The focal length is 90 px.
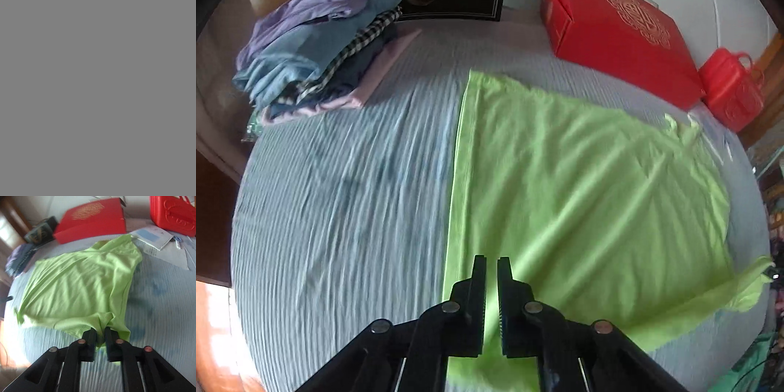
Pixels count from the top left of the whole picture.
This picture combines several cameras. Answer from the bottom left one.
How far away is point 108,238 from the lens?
1.249ft

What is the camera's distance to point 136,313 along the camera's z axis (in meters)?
0.212

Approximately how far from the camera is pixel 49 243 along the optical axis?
0.587m

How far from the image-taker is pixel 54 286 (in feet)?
1.062

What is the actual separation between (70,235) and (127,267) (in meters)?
0.363

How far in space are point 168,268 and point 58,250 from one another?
1.774ft

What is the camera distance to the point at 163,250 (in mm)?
274

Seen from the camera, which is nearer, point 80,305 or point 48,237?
point 80,305

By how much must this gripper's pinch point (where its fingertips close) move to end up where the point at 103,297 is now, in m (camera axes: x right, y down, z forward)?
(0.009, -0.034, 0.114)

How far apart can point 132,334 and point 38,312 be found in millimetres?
327

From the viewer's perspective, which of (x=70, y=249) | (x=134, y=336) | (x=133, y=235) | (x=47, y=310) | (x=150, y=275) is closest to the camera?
(x=134, y=336)

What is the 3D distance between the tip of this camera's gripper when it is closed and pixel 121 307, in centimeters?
10.4

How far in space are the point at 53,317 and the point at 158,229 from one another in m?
0.621

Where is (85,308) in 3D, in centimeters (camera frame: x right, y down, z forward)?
(-3.4, 3.8, 25.0)

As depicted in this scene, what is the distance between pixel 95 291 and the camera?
0.263 metres

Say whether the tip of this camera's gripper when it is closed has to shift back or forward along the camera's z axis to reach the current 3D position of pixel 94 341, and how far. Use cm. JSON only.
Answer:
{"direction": "back", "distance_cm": 4.9}

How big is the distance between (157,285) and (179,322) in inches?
4.80

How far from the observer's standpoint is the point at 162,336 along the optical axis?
6.55 inches

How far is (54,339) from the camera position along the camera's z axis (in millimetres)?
242

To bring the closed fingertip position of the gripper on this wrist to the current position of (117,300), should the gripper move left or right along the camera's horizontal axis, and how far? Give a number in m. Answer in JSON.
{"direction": "right", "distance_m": 0.042}

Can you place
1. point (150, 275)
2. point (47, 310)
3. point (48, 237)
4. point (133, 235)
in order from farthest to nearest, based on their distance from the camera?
point (48, 237)
point (133, 235)
point (47, 310)
point (150, 275)

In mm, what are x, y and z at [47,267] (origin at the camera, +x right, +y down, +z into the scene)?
(-258, -137, 409)

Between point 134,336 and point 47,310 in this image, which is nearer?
point 134,336

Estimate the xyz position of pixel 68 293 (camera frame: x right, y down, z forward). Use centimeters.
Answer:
(-9.3, -0.2, 28.8)

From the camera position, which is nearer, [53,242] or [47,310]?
[47,310]

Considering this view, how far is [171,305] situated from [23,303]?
1.859 ft

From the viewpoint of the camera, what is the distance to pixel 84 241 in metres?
0.427
